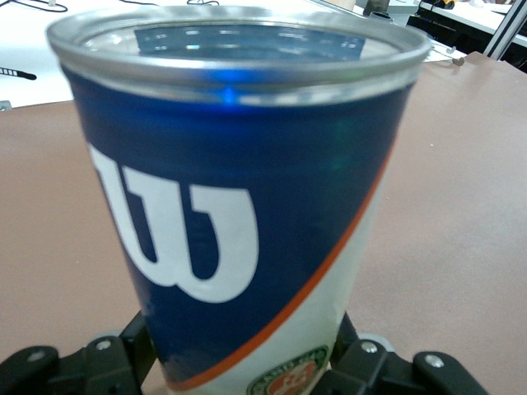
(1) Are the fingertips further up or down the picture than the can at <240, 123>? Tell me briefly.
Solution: In the picture, the fingertips appear further down.
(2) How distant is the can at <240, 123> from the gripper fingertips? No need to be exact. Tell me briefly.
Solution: Close to 13 cm.
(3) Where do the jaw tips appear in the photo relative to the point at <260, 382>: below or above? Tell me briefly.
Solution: The jaw tips appear above the point at <260, 382> in the photo.
